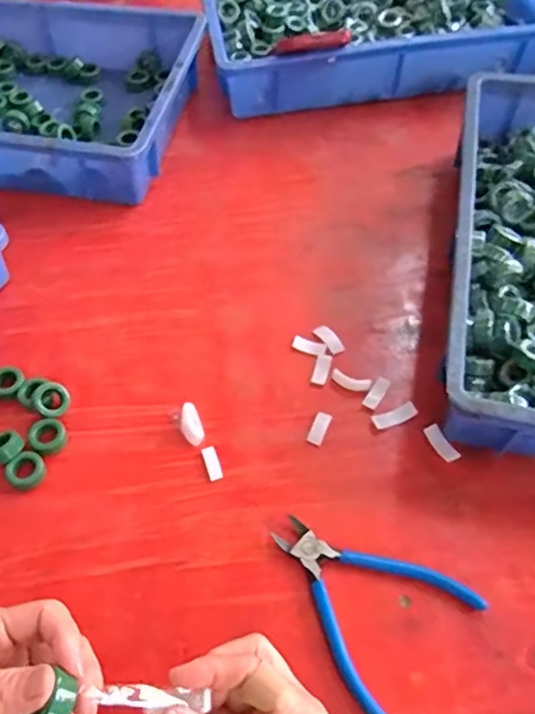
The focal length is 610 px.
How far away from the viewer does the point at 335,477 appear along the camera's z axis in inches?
19.25

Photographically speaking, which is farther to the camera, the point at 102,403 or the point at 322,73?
the point at 322,73

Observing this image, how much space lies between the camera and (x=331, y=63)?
726mm

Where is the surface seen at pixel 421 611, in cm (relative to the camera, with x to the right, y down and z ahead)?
(10.8, 18.0, 42.4)

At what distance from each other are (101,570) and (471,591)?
270 mm

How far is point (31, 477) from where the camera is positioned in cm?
47.7

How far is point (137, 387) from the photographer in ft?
1.752

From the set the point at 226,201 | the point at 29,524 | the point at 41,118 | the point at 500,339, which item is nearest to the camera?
the point at 29,524

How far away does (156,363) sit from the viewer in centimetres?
54.8

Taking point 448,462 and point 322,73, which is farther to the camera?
point 322,73

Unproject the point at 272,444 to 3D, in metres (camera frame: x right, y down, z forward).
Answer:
(0.004, 0.074, 0.506)

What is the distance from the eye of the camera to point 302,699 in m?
0.312

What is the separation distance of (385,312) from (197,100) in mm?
412

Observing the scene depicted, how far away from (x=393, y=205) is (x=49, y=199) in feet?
1.255

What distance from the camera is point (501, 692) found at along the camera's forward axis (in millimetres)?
402

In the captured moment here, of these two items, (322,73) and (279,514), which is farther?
(322,73)

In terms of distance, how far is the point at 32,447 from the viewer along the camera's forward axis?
492mm

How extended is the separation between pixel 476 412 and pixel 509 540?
10.3 cm

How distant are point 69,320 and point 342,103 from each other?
0.440m

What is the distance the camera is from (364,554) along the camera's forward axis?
0.447 m

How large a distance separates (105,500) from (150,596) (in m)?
0.086

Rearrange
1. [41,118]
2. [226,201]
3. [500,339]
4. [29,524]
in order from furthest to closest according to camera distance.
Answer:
[41,118]
[226,201]
[500,339]
[29,524]

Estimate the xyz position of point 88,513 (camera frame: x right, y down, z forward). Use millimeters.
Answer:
(-141, 124, 464)
